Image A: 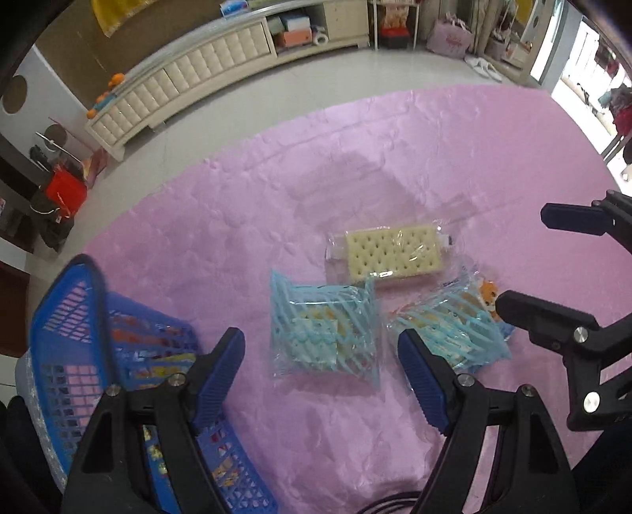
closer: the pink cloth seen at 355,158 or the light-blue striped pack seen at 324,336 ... the light-blue striped pack
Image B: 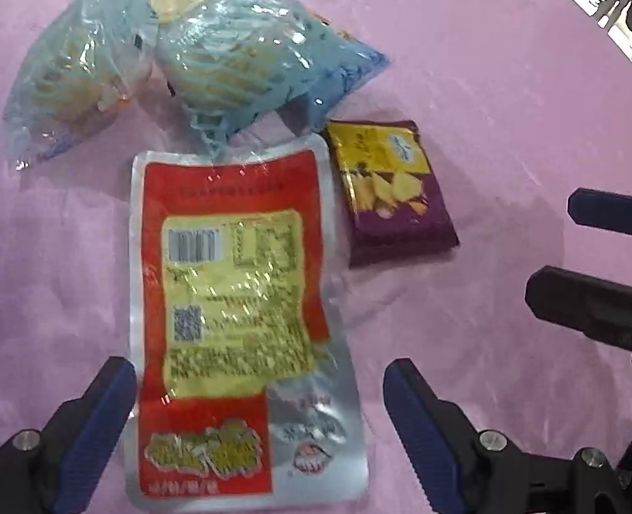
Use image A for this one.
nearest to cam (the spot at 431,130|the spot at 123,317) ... the spot at 123,317
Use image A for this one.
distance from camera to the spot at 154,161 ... 0.87 m
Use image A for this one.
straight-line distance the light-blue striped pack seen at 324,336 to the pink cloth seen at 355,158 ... 0.16 m
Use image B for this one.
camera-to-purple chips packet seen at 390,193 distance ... 0.16 m
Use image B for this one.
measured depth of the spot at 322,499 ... 0.11 m
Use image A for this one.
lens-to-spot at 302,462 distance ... 0.14 m
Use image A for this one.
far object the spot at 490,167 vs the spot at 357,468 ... the spot at 490,167
